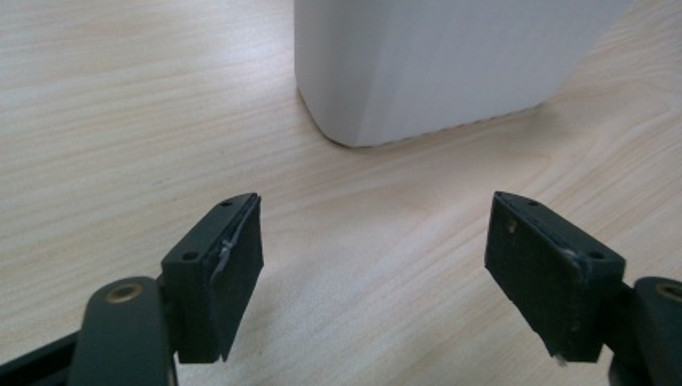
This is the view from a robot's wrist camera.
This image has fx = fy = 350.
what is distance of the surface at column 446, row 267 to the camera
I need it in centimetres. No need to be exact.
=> The camera is 14 cm from the surface at column 446, row 267.
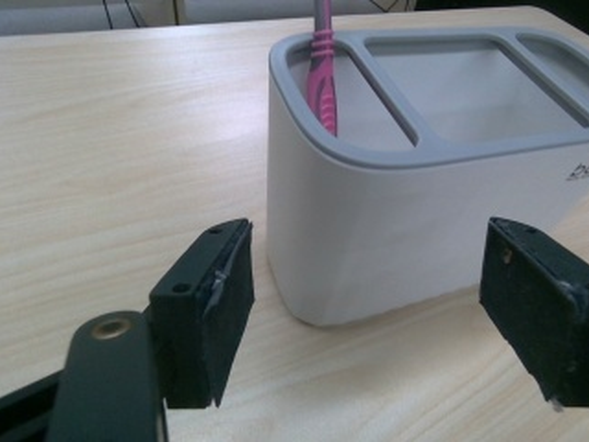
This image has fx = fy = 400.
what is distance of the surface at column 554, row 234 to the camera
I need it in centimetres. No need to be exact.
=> The camera is 25 cm from the surface at column 554, row 234.
